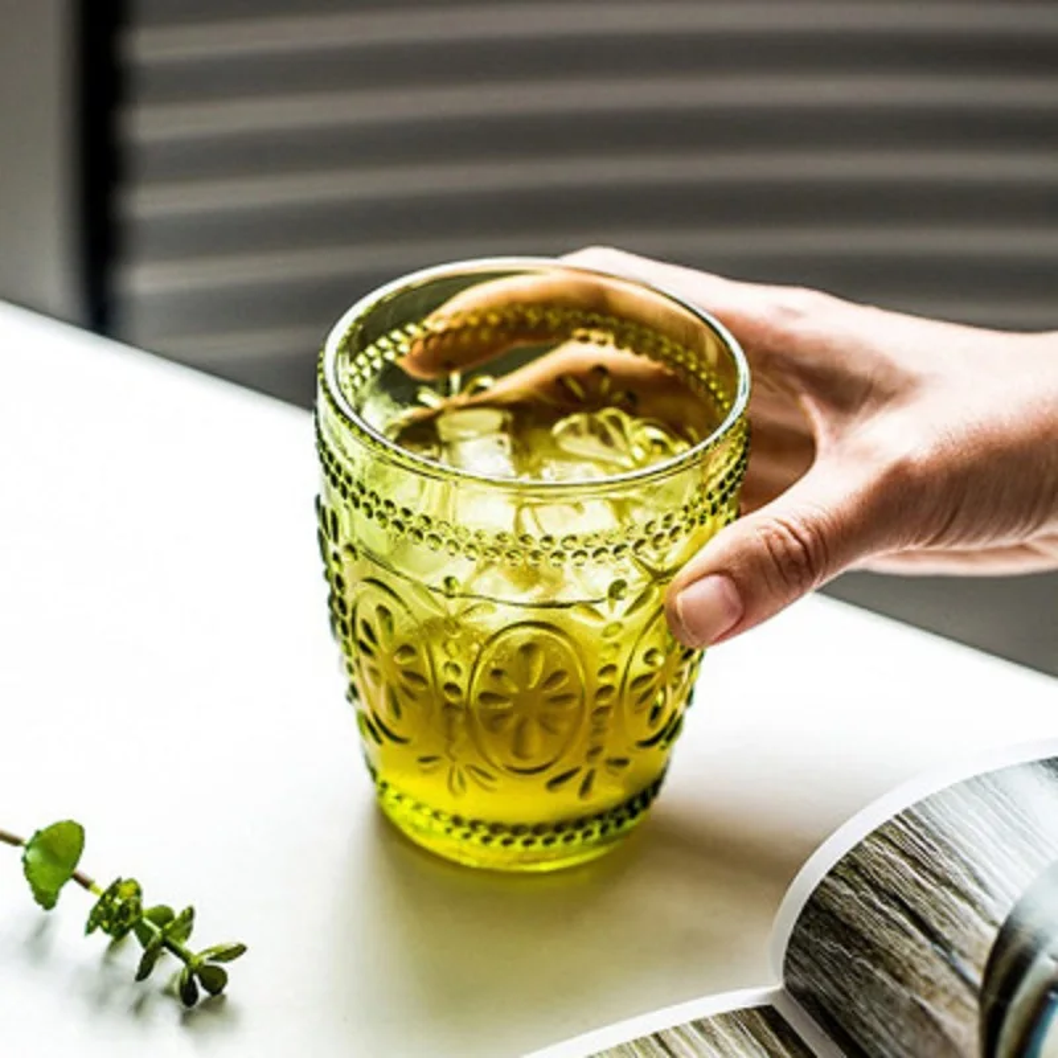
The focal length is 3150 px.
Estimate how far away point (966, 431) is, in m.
0.673
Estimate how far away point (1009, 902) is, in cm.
60.0
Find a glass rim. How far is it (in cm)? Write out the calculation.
Position in the image: (528, 483)
Edge pixels: (325, 352), (746, 407)
Size in pixels = √((746 − 325)² + (407 − 352)²) = 425 px
True size ≈ 8.3 cm
Distance = focal length × true size ÷ size in pixels = 3150 × 8.3 ÷ 425 = 61.5 cm
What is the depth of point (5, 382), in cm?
79.3
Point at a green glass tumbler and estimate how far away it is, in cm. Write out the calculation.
Position in the image: (523, 560)
Edge pixels: (501, 866), (538, 263)
Size in pixels = √((538 − 501)² + (866 − 263)²) = 604 px
True size ≈ 12.0 cm
Distance = focal length × true size ÷ size in pixels = 3150 × 12.0 ÷ 604 = 62.6 cm
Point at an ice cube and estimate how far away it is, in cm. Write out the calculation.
Position in the image: (478, 441)
Edge pixels: (439, 415), (516, 470)
Size in pixels = √((516 − 439)² + (470 − 415)²) = 95 px
True size ≈ 2.0 cm
Distance = focal length × true size ÷ size in pixels = 3150 × 2.0 ÷ 95 = 66.3 cm
